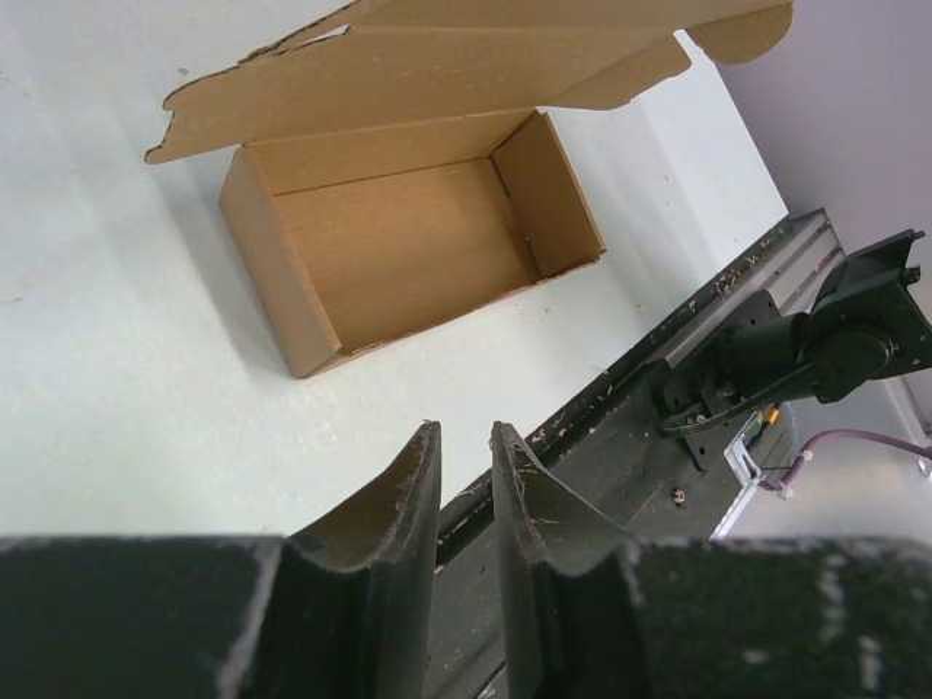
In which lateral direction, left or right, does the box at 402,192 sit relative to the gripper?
Left.
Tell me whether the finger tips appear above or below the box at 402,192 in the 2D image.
Below.
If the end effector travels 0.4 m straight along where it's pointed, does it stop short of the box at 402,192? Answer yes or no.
No.
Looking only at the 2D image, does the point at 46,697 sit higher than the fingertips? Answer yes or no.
No.
